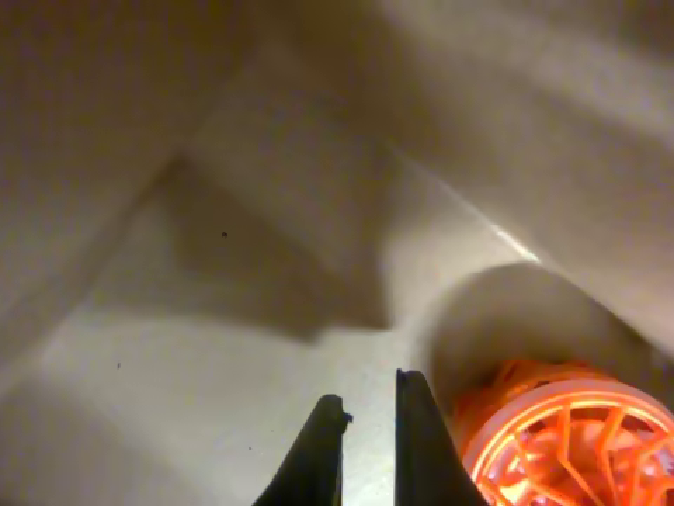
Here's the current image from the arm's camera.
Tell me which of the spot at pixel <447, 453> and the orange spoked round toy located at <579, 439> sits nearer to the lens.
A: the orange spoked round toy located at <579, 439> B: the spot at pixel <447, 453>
B
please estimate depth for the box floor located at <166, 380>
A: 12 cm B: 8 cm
A
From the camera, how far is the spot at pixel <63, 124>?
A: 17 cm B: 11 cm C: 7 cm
B
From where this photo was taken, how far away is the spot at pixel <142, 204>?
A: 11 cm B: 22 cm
A
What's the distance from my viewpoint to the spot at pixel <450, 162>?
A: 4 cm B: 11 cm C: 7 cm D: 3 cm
B
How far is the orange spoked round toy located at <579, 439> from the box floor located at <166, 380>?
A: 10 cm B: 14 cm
A
